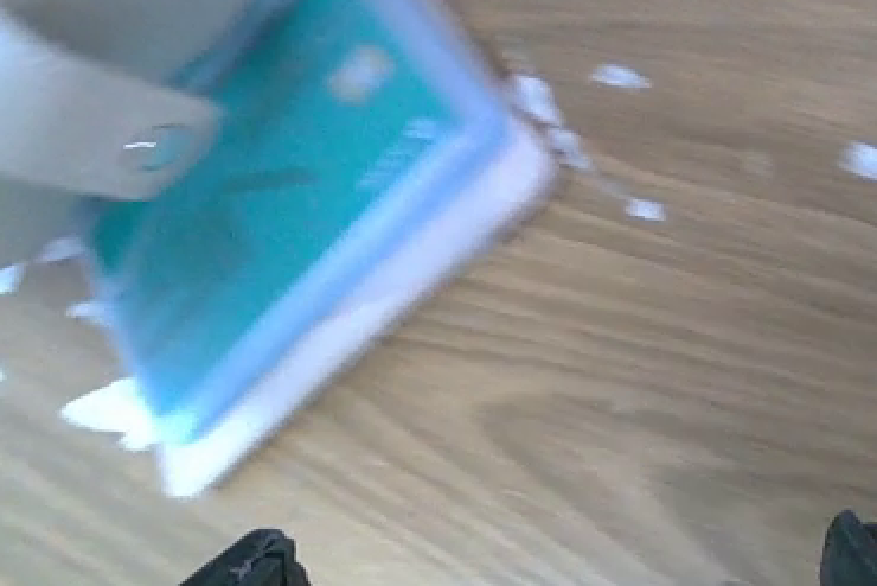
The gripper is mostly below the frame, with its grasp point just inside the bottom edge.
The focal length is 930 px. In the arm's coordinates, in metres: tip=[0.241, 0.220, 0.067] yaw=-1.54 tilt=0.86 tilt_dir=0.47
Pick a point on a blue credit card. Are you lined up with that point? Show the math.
Blue credit card: pixel (361, 110)
Spot straight below the gripper: (727, 570)
Gap right in the picture: about -0.059 m
Gap up in the picture: about 0.082 m
Picture right, in the arm's axes = (cos(yaw), sin(yaw)) = (cos(-1.54), sin(-1.54)) = (0.031, -1.000)
Picture up, in the arm's axes = (-sin(yaw), cos(yaw)) = (1.000, 0.031)
Move = gap right * picture right + gap up * picture up = -0.059 * (0.031, -1.000) + 0.082 * (1.000, 0.031) = (0.080, 0.062) m
New position = tip + move = (0.241, 0.220) + (0.080, 0.062) = (0.321, 0.282) m
Length of the move = sqrt(0.080^2 + 0.062^2) = 0.101 m
Lined up (within 0.02 m)? 0.101 >= 0.02, so no
